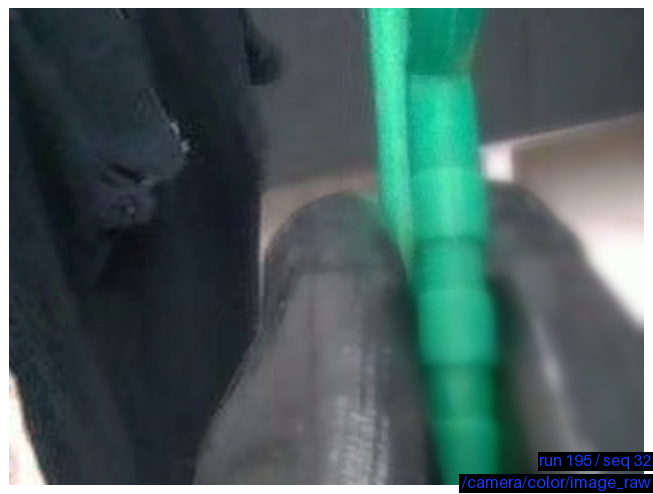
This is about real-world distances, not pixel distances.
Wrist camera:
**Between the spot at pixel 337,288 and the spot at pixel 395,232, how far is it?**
0.011 m

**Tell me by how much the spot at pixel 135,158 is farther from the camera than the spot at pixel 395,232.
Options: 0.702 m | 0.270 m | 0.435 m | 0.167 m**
0.435 m

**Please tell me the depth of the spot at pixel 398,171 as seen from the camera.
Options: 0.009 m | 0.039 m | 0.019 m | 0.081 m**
0.081 m

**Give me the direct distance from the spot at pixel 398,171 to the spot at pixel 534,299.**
0.019 m

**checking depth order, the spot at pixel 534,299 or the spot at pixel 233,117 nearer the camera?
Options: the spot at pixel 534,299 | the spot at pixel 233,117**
the spot at pixel 534,299

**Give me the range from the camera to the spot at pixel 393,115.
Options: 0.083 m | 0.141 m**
0.083 m

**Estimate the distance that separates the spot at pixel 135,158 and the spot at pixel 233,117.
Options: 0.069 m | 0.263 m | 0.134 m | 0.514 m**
0.134 m

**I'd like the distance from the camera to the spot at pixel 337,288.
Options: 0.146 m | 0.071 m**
0.071 m

